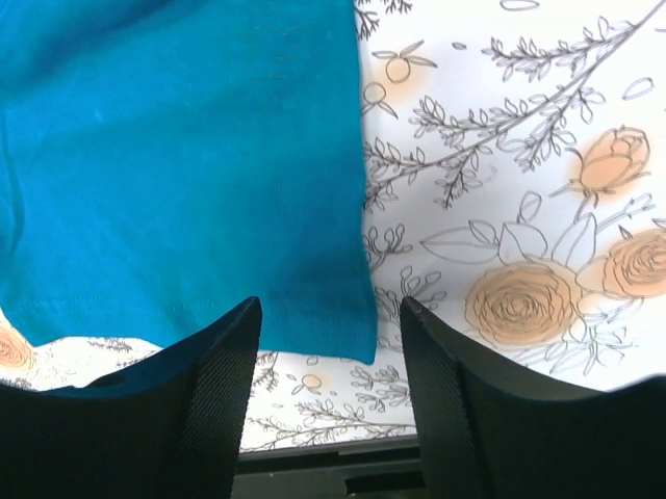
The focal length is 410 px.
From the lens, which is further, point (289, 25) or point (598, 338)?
point (598, 338)

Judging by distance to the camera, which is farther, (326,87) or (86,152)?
(86,152)

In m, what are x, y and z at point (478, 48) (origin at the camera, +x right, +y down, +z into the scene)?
(0.039, -0.055, 0.108)

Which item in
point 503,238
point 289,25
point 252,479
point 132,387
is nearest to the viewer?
point 132,387

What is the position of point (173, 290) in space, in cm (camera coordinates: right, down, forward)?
(-6.7, 1.5, 17.2)

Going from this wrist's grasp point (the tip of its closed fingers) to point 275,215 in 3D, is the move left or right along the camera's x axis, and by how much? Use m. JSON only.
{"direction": "left", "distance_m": 0.019}

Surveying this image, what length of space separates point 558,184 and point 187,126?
11.8cm

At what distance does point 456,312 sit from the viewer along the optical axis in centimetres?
15.4

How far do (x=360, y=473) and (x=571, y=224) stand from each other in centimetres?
17.2

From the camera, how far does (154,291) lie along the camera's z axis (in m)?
0.17

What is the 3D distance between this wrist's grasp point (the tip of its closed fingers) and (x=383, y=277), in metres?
0.02

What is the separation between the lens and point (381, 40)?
0.363 feet

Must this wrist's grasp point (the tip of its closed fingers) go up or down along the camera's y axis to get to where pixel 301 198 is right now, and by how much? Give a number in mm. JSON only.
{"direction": "up", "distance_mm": 38}

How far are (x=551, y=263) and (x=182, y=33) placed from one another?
0.446 feet

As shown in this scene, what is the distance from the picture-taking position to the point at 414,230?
0.14 m

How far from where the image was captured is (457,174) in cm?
12.7

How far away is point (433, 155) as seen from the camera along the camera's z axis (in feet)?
0.41

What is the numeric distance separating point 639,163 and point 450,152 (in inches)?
2.09

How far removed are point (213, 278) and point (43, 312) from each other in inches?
3.76

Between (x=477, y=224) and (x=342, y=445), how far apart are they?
14.0 cm

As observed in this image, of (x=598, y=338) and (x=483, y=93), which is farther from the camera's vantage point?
(x=598, y=338)

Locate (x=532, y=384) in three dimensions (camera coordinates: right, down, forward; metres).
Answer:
(0.036, 0.023, 0.073)

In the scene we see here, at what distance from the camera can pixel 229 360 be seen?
10.6 centimetres

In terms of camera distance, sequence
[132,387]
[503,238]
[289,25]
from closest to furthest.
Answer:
[132,387]
[289,25]
[503,238]

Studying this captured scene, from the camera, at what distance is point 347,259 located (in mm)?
150

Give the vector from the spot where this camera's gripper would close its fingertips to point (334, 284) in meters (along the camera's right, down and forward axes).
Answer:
(0.002, -0.008, 0.007)

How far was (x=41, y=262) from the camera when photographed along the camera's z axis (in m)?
0.17
